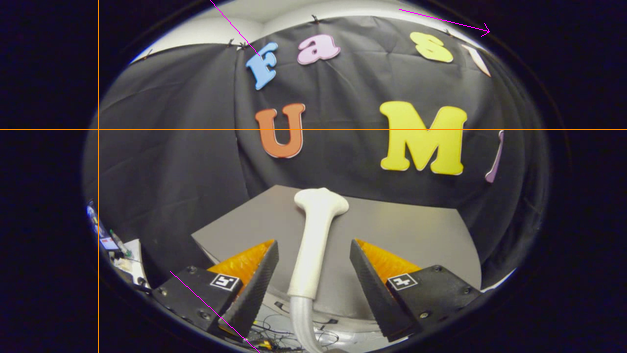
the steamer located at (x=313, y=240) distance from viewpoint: 202 millimeters
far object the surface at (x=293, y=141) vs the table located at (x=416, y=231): the surface at (x=293, y=141)
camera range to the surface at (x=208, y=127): 645 millimeters
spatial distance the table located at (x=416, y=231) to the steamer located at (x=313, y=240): 207 millimeters
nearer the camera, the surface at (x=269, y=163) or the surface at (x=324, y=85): the surface at (x=324, y=85)
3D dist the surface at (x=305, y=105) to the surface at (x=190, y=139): 600 millimeters
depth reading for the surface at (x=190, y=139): 565 millimeters
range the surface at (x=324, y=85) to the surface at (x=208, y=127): 633 millimeters
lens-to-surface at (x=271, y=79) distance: 634 millimeters
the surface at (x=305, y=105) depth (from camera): 631 millimeters
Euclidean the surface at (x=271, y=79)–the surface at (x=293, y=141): 431 millimeters
